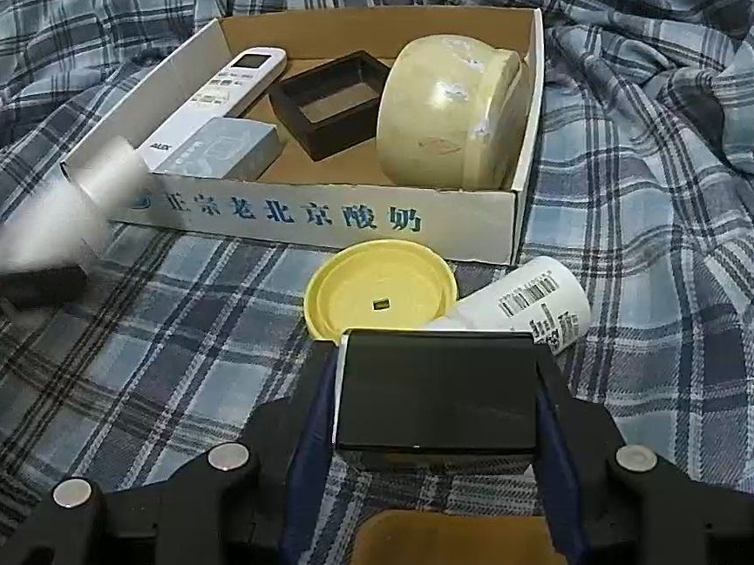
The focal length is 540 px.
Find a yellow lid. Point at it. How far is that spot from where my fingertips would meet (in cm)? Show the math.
Where the fingertips would meet: pixel (426, 367), depth ~ 12.9 cm
Yellow lid: pixel (384, 283), depth ~ 20.7 cm
Forward = object depth - fingertip depth = 20.7 - 12.9 = 7.8 cm
Right of the fingertips ~ -1.6 cm
Down from the fingertips ~ -1.2 cm
Straight-line distance = sqrt(forward**2 + right**2 + down**2) = sqrt(7.8**2 + (-1.6)**2 + (-1.2)**2) = 8.1 cm
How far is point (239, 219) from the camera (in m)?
0.23
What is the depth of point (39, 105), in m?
0.34
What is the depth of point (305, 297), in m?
0.20
